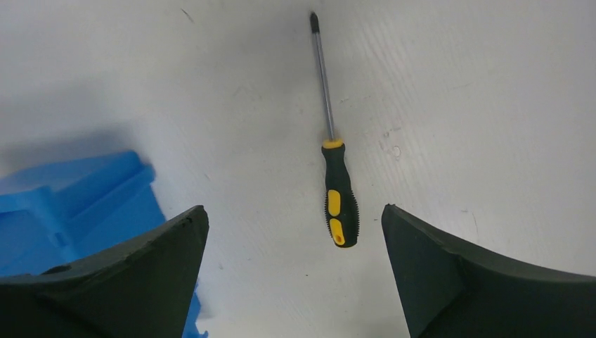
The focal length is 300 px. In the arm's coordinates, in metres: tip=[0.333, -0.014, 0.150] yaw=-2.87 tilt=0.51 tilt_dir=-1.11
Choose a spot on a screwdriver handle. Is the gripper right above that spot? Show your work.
Screwdriver handle: pixel (342, 220)
Where the gripper would land: (313, 136)
Error right in the picture ≈ 0.030 m
Error up in the picture ≈ -0.068 m
Picture right, in the arm's axes = (cos(yaw), sin(yaw)) = (cos(-2.87), sin(-2.87)) = (-0.963, -0.268)
Picture up, in the arm's axes = (-sin(yaw), cos(yaw)) = (0.268, -0.963)
Move = error right × picture right + error up × picture up = 0.030 × (-0.963, -0.268) + (-0.068) × (0.268, -0.963) = (-0.047, 0.057) m
Target = tip + move = (0.333, -0.014) + (-0.047, 0.057) = (0.286, 0.043) m
Distance to move = √((-0.047)² + 0.057²) = 0.074 m
Lined up (within 0.02 m)? 0.074 ≥ 0.02, so no
